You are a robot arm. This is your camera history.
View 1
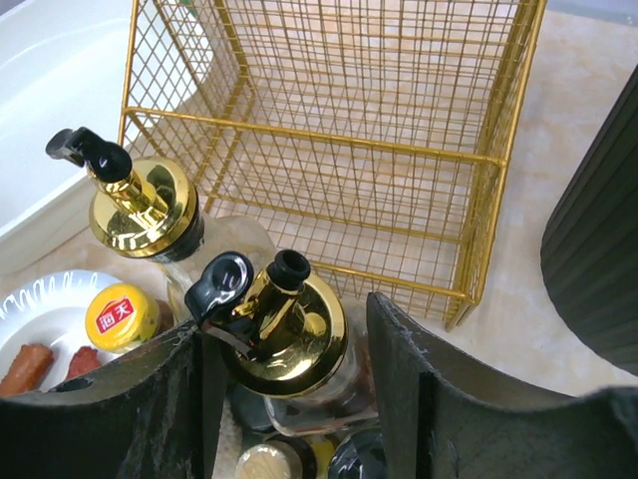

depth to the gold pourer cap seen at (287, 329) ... 10.3 cm
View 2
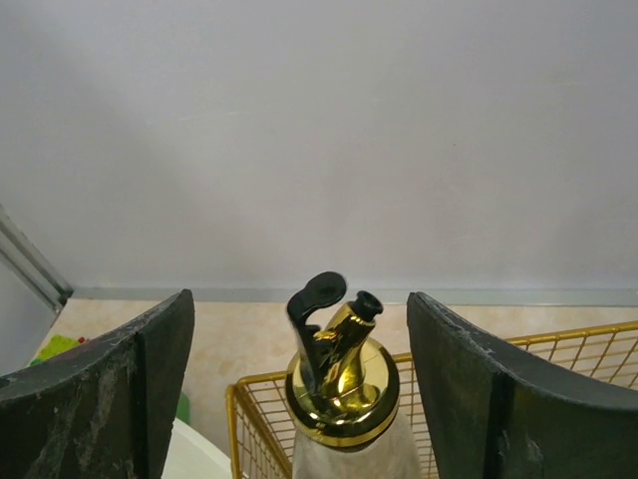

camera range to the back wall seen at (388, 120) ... 38.3 cm
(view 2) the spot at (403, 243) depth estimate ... 48.7 cm
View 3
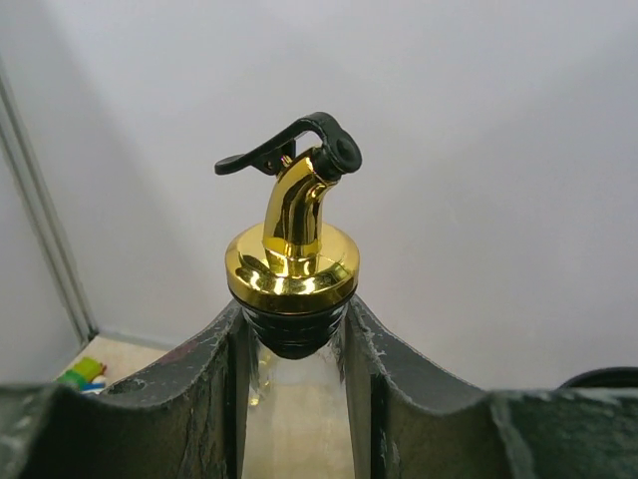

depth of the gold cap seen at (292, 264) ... 9.5 cm
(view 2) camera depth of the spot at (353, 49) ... 34.2 cm
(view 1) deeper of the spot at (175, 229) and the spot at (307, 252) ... The spot at (307, 252)
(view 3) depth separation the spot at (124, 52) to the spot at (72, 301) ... 24.4 cm
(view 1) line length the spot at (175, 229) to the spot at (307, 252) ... 27.3 cm
